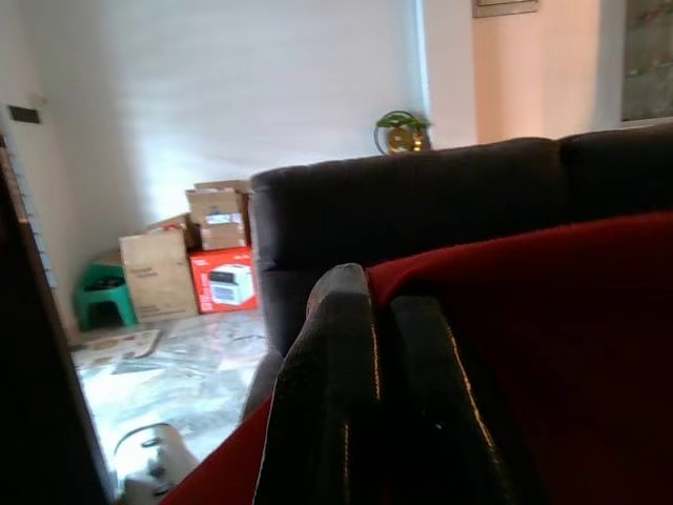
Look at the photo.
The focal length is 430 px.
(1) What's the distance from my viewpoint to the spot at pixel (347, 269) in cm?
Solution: The depth of the spot at pixel (347, 269) is 8.2cm.
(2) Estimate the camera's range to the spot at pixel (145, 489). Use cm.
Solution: The z-distance from the camera to the spot at pixel (145, 489) is 96.9cm.
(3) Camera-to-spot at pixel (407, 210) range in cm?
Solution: The spot at pixel (407, 210) sits 85.7cm from the camera.
